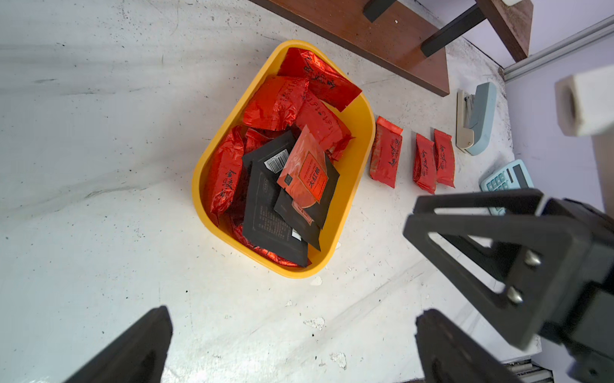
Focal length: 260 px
The camera sees point <166, 228> at a depth of 25.8 cm.
When point <577, 105> and point <16, 78> are compared by distance to the camera, the closer is point <577, 105>.
The picture puts the tabletop at pixel <76, 190> at a depth of 22.5 cm.
The 3D distance between point <337, 229> and point <577, 105> comes to 20.6 cm.
Between point <475, 6> and point <337, 229>, the nearer to the camera turns out to be point <337, 229>.
Point <158, 208> lies at roughly 25.7 cm from the camera.
Point <72, 350> is at a depth of 21.1 cm.
Between point <16, 78> and the tabletop at pixel <76, 190>, the distance is 10.6 cm.
